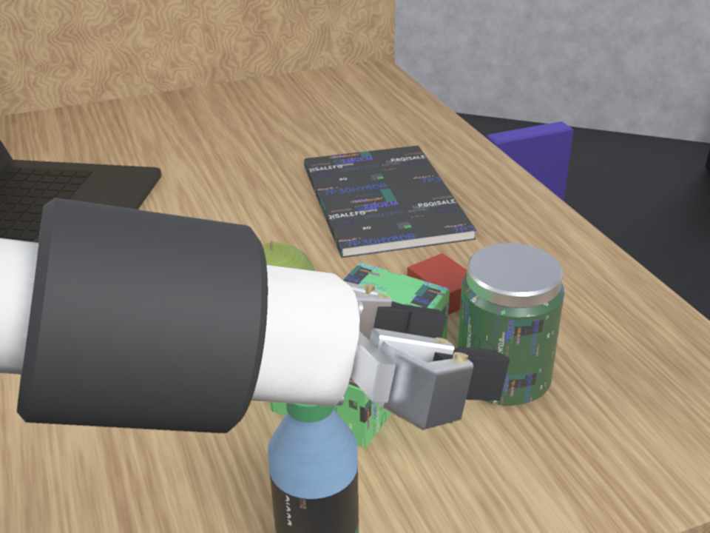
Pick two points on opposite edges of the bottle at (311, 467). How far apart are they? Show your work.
Real span ≈ 5.6 cm
Endpoints: (269, 468), (357, 467)
Apparent span = √((357 − 269)² + (468 − 467)²) = 88 px
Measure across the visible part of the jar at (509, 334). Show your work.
Real span ≈ 13.8 cm
Endpoints: (505, 405), (516, 243)
Apparent span = √((516 − 505)² + (405 − 243)²) = 162 px
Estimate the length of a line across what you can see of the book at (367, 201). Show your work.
Real span ≈ 15.9 cm
Endpoints: (321, 208), (449, 190)
Apparent span = √((449 − 321)² + (208 − 190)²) = 129 px
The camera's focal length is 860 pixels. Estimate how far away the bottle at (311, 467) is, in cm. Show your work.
Distance = focal length × real span ÷ apparent span = 860 × 5.6 ÷ 88 = 54.7 cm
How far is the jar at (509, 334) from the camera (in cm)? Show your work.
Distance = focal length × real span ÷ apparent span = 860 × 13.8 ÷ 162 = 73.3 cm
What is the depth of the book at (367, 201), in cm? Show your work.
Distance = focal length × real span ÷ apparent span = 860 × 15.9 ÷ 129 = 106.0 cm
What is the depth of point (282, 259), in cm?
80.9
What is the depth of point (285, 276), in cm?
28.7
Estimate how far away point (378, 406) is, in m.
0.706
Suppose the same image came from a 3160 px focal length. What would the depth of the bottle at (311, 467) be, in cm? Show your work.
Distance = focal length × real span ÷ apparent span = 3160 × 5.6 ÷ 88 = 201.1 cm
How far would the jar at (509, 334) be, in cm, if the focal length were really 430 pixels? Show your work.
Distance = focal length × real span ÷ apparent span = 430 × 13.8 ÷ 162 = 36.6 cm
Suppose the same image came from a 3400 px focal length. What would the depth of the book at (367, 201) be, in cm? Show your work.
Distance = focal length × real span ÷ apparent span = 3400 × 15.9 ÷ 129 = 419.1 cm
